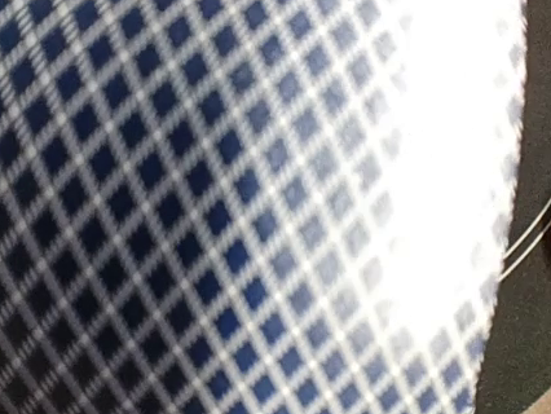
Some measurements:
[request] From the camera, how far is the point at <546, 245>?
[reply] Looks like 0.141 m.
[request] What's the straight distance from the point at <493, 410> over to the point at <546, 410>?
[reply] approx 0.025 m
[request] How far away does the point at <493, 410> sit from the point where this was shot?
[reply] The camera is 0.128 m from the point at <493, 410>.
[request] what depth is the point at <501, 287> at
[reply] Around 0.138 m.
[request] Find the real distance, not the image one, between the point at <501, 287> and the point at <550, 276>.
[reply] Best guess: 0.022 m.
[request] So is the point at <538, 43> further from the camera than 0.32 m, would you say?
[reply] No.
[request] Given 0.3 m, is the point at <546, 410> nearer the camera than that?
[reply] Yes.
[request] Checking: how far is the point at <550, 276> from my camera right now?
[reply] The camera is 0.138 m from the point at <550, 276>.
